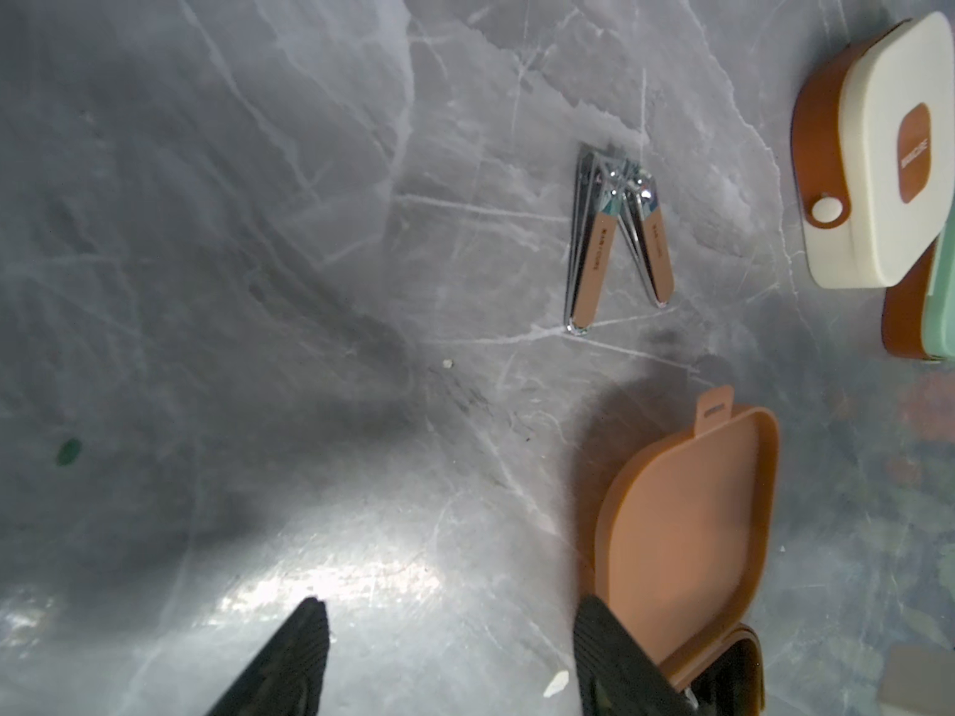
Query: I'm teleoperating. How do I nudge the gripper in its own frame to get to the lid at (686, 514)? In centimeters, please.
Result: Right: 10.1 cm, down: 4.6 cm and forward: 7.8 cm.
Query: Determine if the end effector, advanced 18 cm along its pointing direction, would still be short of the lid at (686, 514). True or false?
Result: False.
